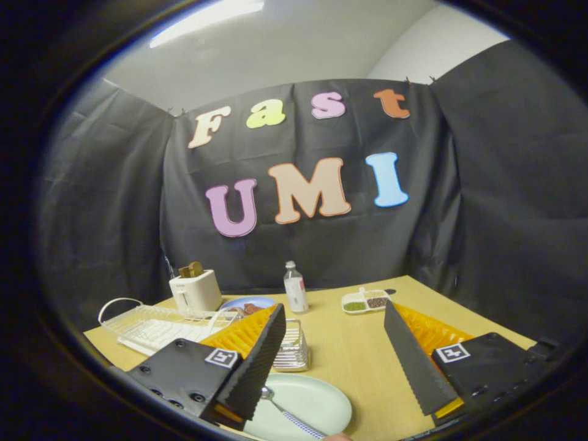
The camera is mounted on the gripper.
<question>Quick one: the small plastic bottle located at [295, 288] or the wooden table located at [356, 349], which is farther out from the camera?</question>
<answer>the small plastic bottle</answer>
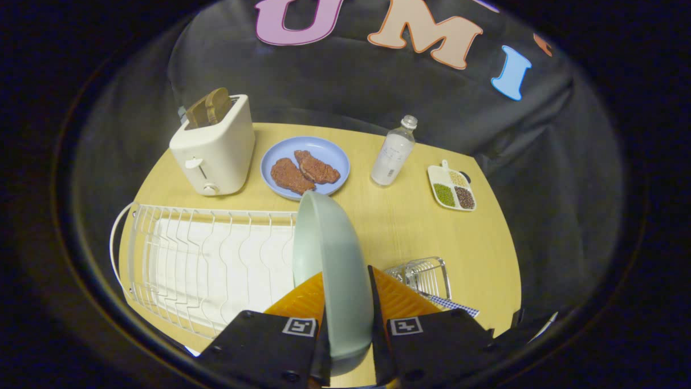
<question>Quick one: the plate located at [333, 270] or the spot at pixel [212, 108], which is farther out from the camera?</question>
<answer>the spot at pixel [212, 108]</answer>
